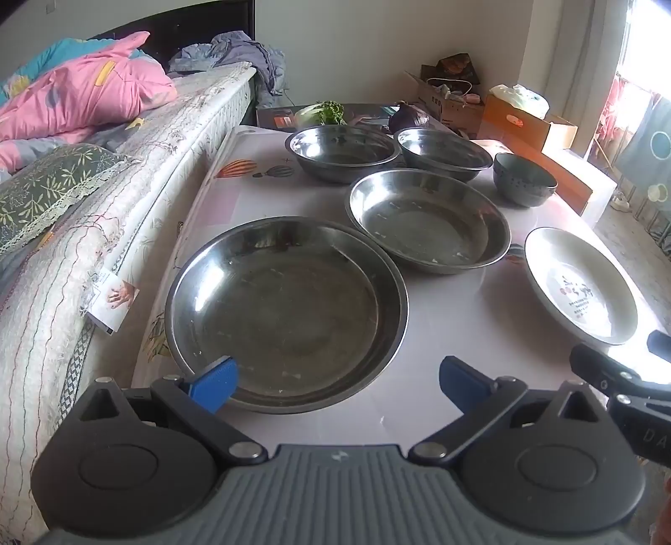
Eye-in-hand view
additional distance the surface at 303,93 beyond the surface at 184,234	1.297 metres.
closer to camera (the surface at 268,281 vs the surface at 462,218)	The surface at 268,281.
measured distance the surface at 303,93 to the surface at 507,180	1.687 metres.
